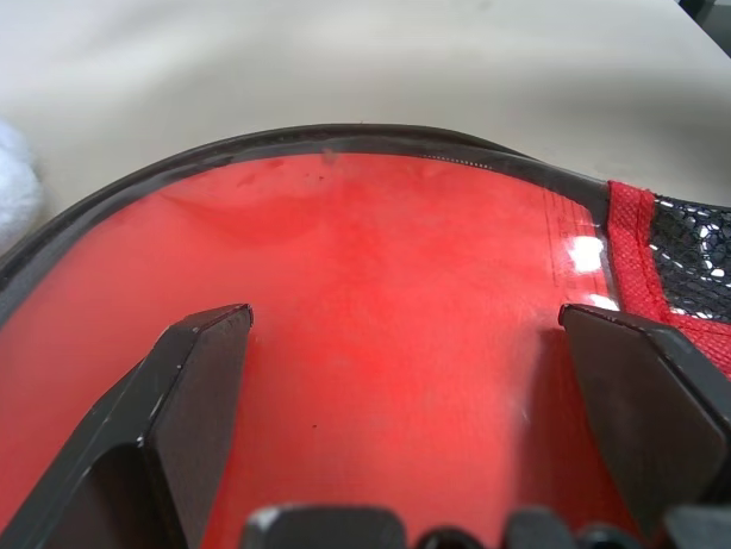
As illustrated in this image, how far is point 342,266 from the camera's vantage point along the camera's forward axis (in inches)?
4.85

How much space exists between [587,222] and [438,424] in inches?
2.88

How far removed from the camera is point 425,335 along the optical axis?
0.357ft

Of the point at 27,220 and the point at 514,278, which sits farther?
the point at 27,220

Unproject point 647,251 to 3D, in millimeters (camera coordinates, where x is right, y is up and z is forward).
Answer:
(73, 6, 120)

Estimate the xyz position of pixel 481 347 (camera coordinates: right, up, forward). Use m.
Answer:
(0.026, -0.017, 0.106)

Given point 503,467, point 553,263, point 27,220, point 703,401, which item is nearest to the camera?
point 703,401

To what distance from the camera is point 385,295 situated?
0.117 m

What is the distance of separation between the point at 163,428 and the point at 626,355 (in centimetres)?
7.2

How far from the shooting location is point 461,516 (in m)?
0.084

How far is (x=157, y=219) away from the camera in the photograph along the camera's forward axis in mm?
138

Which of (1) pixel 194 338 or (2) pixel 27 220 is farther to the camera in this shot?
(2) pixel 27 220

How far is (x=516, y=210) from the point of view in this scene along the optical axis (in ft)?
0.439

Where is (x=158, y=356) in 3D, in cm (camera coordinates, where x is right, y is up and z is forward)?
(-3.1, -1.2, 7.0)

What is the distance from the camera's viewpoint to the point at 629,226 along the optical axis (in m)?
0.125

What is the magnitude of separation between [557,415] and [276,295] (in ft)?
0.228

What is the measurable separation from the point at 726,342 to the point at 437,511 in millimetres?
76

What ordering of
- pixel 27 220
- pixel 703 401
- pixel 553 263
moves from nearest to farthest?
pixel 703 401 → pixel 553 263 → pixel 27 220

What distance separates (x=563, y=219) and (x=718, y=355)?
0.162ft

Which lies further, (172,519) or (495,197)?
(495,197)

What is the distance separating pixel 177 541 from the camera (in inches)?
2.54

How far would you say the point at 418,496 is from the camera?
87 millimetres

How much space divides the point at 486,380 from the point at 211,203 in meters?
0.095
